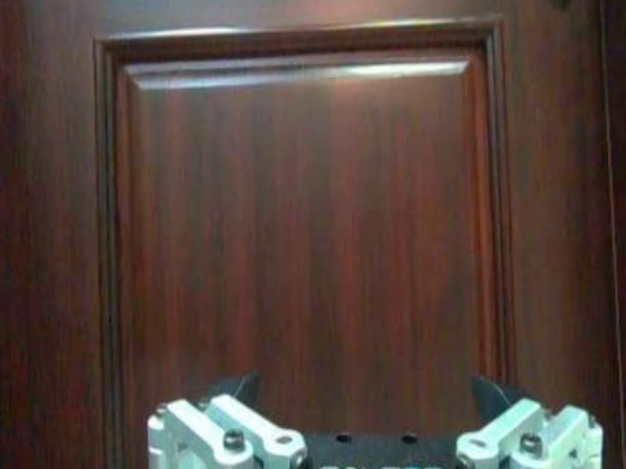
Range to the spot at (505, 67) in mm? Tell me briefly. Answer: About 475 mm from the camera.
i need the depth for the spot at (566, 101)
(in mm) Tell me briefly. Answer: Maybe 470 mm.
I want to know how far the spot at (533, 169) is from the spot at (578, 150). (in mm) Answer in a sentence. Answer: My estimate is 53 mm.
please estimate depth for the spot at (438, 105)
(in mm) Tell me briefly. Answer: Close to 478 mm.
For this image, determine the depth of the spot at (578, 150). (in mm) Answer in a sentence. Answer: It's 467 mm away.
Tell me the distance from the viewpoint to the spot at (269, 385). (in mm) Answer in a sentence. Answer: The depth is 477 mm.
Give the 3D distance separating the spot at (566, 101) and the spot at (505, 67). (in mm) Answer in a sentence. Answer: I get 74 mm.
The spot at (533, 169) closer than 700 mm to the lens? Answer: yes
